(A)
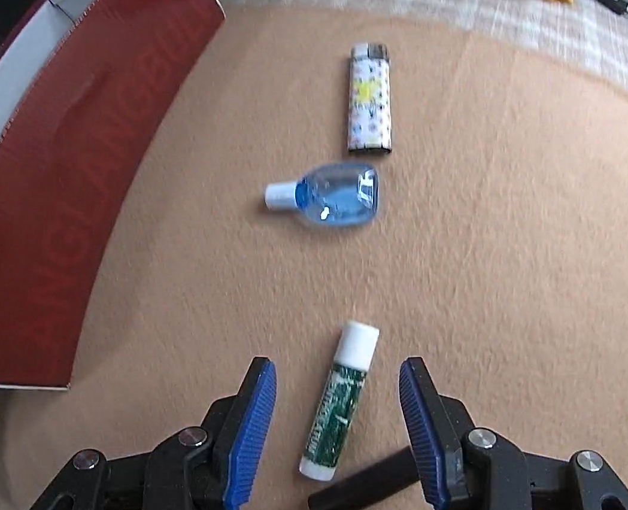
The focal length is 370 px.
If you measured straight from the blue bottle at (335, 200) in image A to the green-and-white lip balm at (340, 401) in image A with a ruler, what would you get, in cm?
I'd say 9.3 centimetres.
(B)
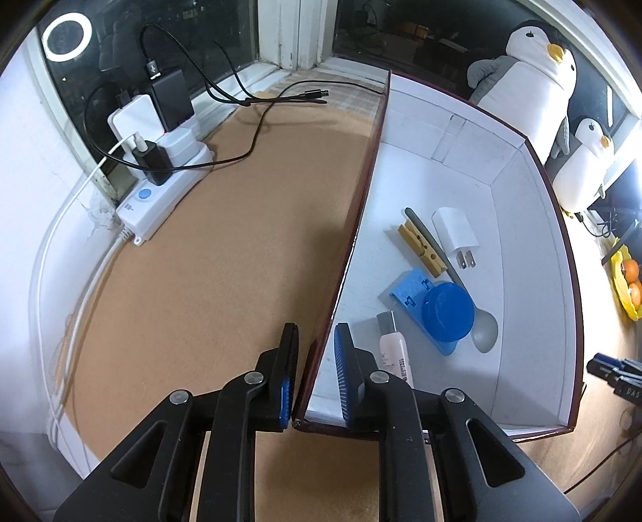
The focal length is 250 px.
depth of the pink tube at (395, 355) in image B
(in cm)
The camera is 16.6 centimetres from the pink tube at (395, 355) in image B.
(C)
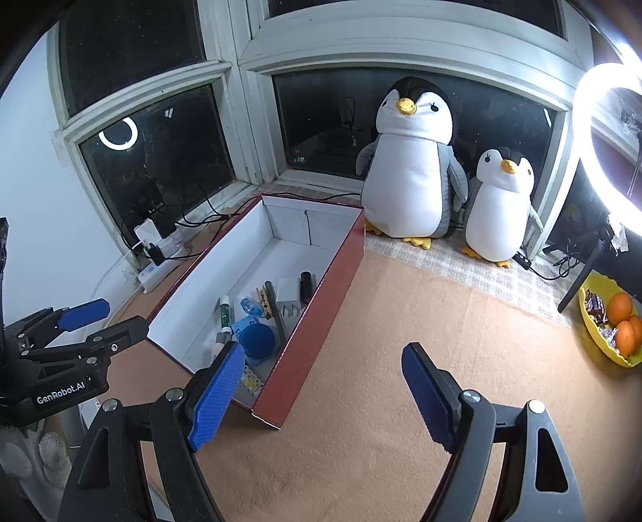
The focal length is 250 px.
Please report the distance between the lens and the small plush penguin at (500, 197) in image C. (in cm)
Maybe 31.1 centimetres.
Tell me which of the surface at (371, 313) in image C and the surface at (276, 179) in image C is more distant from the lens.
It would be the surface at (276, 179) in image C.
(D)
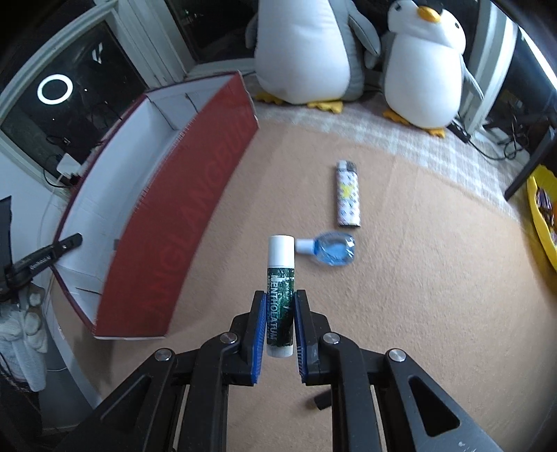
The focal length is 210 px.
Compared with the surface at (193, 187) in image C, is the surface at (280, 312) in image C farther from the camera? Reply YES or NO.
NO.
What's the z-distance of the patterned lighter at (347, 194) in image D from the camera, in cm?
The patterned lighter at (347, 194) in image D sits about 21.5 centimetres away.
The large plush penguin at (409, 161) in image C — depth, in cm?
It's roughly 34.8 centimetres from the lens.
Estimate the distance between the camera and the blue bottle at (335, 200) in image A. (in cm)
Depth: 17.7 centimetres.
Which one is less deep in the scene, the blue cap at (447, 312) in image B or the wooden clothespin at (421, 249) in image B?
Going with the blue cap.
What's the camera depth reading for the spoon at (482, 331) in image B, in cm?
It's 18.8 centimetres away.
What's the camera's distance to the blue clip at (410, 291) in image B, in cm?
The camera is 19.5 centimetres from the blue clip at (410, 291) in image B.
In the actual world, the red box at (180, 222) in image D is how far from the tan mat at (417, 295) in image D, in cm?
roughly 24.7 centimetres
